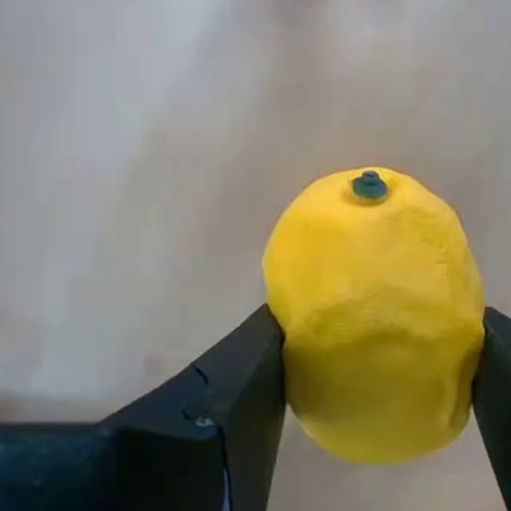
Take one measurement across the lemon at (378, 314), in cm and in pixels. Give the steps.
Physical span ≈ 3.6 cm
Endpoints: (285, 333), (482, 294)
Span in the image = √((482 − 285)² + (333 − 294)²) = 201 px
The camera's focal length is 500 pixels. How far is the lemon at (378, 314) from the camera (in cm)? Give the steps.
Distance from the camera = focal length × physical span / span in the image = 500 × 3.6 / 201 = 9.0 cm
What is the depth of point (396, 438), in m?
0.092
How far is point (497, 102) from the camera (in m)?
0.159
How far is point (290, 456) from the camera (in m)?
0.199
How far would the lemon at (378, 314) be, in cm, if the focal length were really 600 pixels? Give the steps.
Distance from the camera = focal length × physical span / span in the image = 600 × 3.6 / 201 = 10.7 cm
